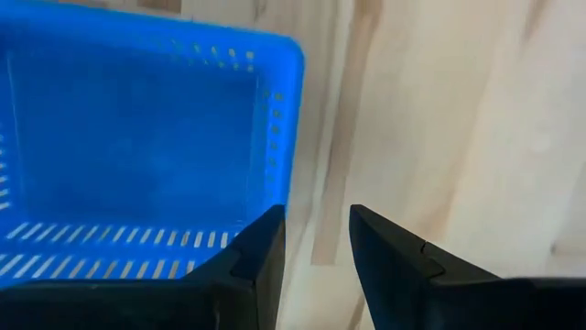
How much distance separates the camera from the surface at <190, 147> (centimetres)? Reply in plain English.
Answer: Estimated at 17.1 centimeters.
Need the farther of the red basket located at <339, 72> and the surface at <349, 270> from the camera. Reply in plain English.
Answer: I'd need a view that shows the red basket, and this one doesn't.
Is there a blue basket in view?
Answer: yes
Find the distance between the surface at <513, 18> and the camera. Use centimetres. Reply in plain English.
Answer: It's about 17.8 centimeters away.
